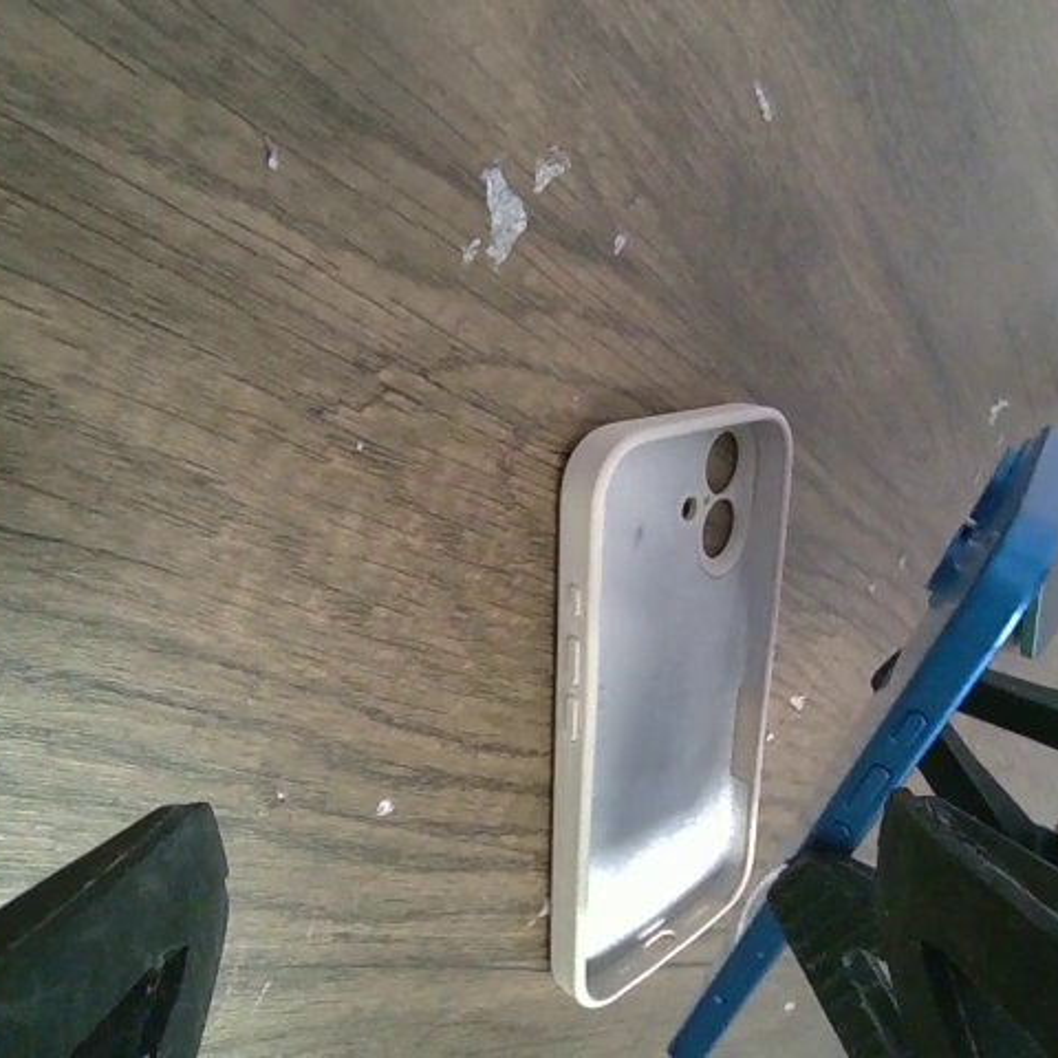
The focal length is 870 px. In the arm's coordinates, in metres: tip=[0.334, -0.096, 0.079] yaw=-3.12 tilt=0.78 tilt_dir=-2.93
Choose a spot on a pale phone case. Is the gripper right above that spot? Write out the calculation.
Pale phone case: pixel (664, 627)
Going straight down, the gripper lands at: (253, 658)
Error right in the picture ~ 0.109 m
Error up in the picture ~ -0.028 m, after correcting for the viewing angle (in raw pixels, the point is above the landing spot)
Picture right, in the arm's axes = (cos(yaw), sin(yaw)) = (cos(-3.12), sin(-3.12)) = (-1.000, -0.022)
Picture up, in the arm's axes = (-sin(yaw), cos(yaw)) = (0.022, -1.000)
Move = error right * picture right + error up * picture up = 0.109 * (-1.000, -0.022) + (-0.028) * (0.022, -1.000) = (-0.110, 0.026) m
Target = tip + move = (0.334, -0.096) + (-0.110, 0.026) = (0.224, -0.070) m
Length of the move = sqrt((-0.110)**2 + 0.026**2) = 0.113 m
Lined up (within 0.02 m)? 0.113 >= 0.02, so no
